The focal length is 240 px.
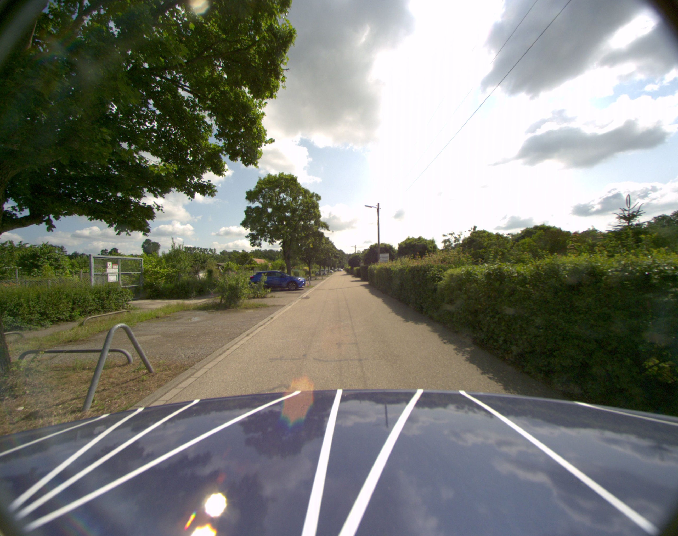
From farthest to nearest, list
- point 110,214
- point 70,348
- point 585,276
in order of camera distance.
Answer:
point 70,348
point 110,214
point 585,276

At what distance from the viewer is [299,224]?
19.6 metres

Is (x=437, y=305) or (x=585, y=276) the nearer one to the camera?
(x=585, y=276)

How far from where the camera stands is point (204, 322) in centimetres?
803

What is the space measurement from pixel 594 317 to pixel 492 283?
1.86 m

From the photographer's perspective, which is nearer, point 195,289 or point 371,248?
point 195,289

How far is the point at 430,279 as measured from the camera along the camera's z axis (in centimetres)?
737

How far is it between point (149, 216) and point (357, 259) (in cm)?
5176

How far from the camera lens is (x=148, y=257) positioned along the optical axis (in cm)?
2037

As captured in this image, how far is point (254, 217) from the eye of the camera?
764 inches

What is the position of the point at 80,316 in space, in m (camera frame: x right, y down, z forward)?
(-9.05, 1.58, 8.28)

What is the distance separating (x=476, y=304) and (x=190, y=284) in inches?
592

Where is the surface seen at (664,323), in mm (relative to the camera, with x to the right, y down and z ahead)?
(2854, 463, 2097)

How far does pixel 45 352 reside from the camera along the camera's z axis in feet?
17.2

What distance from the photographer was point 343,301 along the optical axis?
11.9m

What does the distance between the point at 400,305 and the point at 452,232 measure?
33.3 ft

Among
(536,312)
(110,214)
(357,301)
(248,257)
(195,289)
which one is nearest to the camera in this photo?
(536,312)

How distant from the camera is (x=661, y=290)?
2.17 metres

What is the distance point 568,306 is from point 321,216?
17519 millimetres

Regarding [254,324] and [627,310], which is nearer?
[627,310]

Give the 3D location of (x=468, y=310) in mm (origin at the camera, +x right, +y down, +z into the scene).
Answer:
(2801, 861, 5202)

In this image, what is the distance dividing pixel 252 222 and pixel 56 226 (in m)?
15.3

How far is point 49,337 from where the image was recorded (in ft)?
21.6
